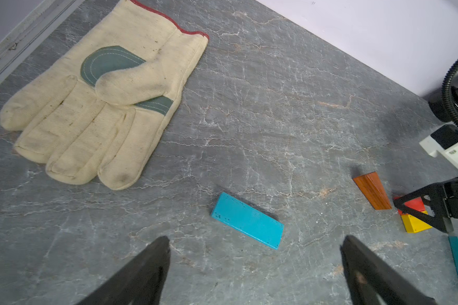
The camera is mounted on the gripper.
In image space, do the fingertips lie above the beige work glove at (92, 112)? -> no
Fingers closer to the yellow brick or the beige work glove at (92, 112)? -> the beige work glove
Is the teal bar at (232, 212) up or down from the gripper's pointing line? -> down
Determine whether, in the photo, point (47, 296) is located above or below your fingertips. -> below
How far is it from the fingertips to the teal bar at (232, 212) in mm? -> 120mm
